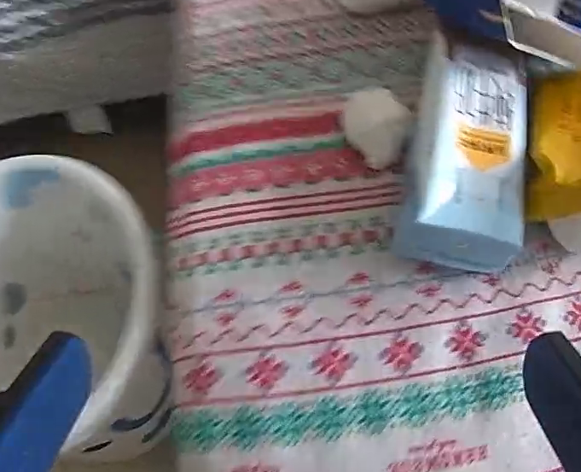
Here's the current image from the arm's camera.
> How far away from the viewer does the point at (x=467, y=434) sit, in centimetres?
The point at (x=467, y=434) is at a depth of 19.5 cm.
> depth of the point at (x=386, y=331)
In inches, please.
The range from the camera to the point at (x=386, y=331) is 8.6 in.
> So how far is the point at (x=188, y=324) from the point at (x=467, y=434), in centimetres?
The vector from the point at (x=188, y=324) to the point at (x=467, y=434) has a length of 13.0 cm.
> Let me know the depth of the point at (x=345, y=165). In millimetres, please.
The estimated depth of the point at (x=345, y=165) from the camera is 260 mm.
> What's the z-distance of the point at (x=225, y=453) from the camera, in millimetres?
From where the picture was taken, the point at (x=225, y=453) is about 202 mm away.
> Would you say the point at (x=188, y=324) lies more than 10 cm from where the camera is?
Yes
